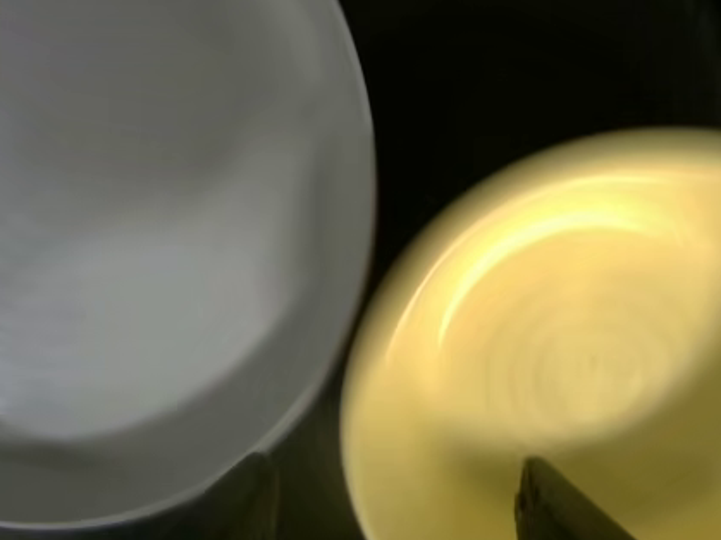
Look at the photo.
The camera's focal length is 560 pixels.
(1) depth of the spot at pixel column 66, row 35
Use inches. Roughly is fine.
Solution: It's roughly 6 in from the lens.
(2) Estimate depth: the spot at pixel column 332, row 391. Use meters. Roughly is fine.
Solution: Depth: 0.17 m.
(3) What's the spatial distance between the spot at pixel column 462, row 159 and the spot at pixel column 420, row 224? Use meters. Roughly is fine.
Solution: I get 0.02 m.
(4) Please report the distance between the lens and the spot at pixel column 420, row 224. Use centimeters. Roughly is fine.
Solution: Looks like 16 cm.
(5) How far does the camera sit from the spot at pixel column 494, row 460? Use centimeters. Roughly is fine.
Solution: It's about 16 cm away.
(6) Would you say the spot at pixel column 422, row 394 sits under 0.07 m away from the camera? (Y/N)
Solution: N
